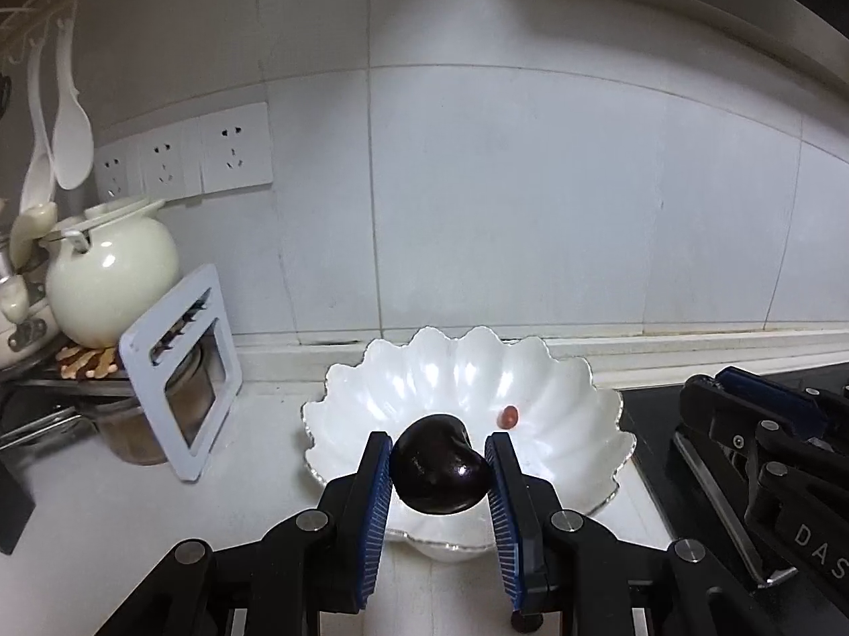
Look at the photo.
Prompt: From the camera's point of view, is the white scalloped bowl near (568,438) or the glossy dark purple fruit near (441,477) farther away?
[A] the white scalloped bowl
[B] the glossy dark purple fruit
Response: [A] the white scalloped bowl

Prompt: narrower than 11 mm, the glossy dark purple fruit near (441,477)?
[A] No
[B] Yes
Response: [A] No

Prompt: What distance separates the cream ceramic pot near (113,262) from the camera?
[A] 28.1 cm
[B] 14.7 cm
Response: [A] 28.1 cm

